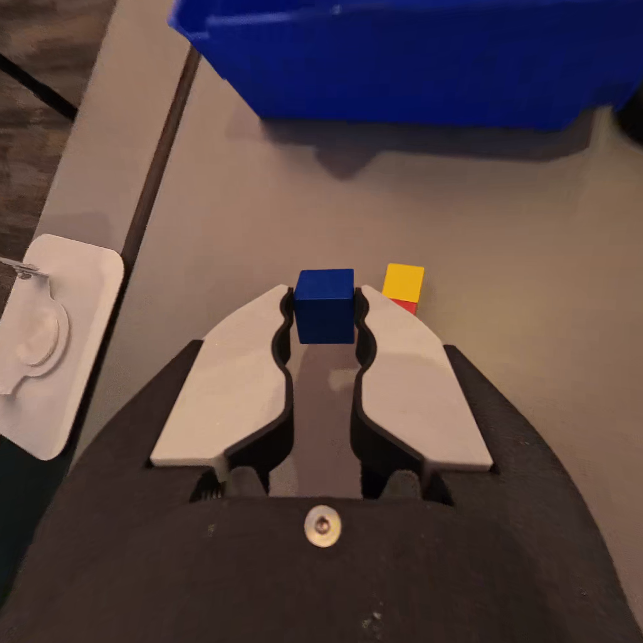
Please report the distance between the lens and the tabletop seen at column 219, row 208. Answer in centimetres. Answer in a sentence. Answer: From the viewpoint of this photo, the tabletop seen at column 219, row 208 is 30.4 cm away.
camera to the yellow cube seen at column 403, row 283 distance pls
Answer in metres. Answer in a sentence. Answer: The yellow cube seen at column 403, row 283 sits 0.214 m from the camera.
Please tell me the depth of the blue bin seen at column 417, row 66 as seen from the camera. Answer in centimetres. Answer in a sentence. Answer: The camera sees the blue bin seen at column 417, row 66 at a depth of 18.9 cm.
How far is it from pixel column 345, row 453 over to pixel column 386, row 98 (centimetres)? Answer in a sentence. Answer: The Euclidean distance from pixel column 345, row 453 to pixel column 386, row 98 measures 26.9 cm.
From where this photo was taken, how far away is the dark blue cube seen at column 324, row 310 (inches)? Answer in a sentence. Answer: The distance from the camera to the dark blue cube seen at column 324, row 310 is 5.1 in.
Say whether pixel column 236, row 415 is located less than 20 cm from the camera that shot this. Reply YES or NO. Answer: YES.
